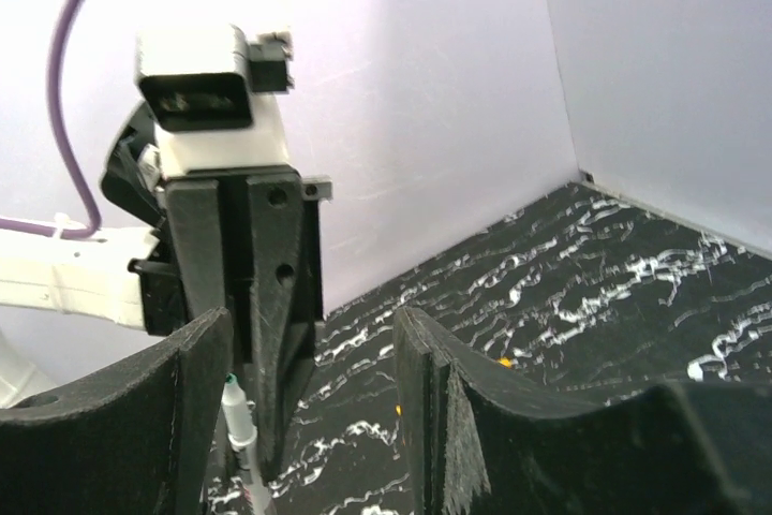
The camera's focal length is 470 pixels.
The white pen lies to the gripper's left.
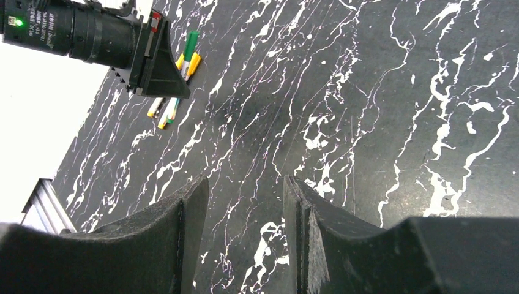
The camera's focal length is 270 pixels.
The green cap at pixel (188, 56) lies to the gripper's left.
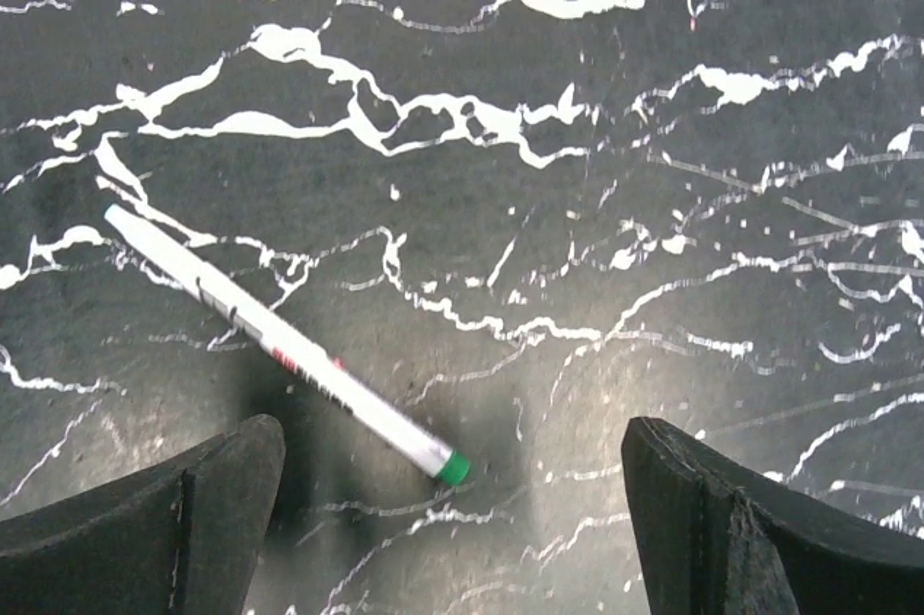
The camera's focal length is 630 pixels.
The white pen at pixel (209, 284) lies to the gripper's left.
